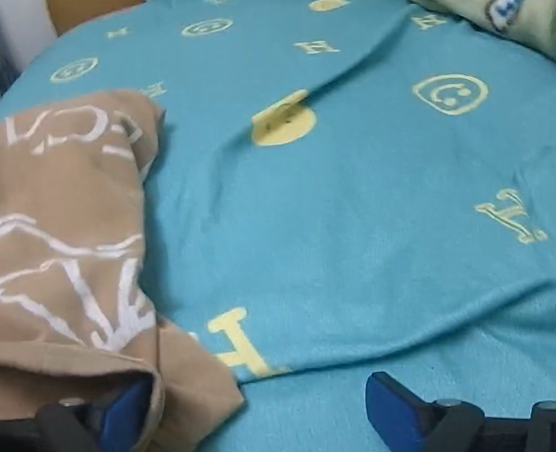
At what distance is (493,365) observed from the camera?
0.174 metres

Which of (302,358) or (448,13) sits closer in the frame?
(302,358)

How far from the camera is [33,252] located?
20.7 cm

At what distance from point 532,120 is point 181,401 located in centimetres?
35.8

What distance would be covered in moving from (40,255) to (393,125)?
10.72 inches

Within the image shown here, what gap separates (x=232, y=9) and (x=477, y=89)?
44.5cm

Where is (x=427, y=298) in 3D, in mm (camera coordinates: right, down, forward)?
(70, 33, 207)

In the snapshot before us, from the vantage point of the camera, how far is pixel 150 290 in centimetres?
23.1

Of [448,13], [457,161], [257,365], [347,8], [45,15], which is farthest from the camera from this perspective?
[45,15]

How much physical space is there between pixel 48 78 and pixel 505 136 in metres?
0.604

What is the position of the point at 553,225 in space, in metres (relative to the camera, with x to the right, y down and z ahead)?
(0.174, -0.004, 0.257)

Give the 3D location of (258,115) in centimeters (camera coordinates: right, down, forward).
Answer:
(-1.4, -8.5, 34.6)

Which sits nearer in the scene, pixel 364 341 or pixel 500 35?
pixel 364 341

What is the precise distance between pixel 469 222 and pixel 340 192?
3.18 inches

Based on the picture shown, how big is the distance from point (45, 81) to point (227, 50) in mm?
286

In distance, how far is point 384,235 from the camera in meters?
0.249

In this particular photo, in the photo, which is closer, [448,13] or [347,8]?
[448,13]

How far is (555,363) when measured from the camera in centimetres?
16.9

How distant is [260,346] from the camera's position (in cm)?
19.0

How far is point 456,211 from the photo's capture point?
10.47 inches

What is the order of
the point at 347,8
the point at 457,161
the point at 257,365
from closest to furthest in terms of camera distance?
1. the point at 257,365
2. the point at 457,161
3. the point at 347,8

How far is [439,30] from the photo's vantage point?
1.746 feet

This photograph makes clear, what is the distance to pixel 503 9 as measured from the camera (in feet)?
1.526
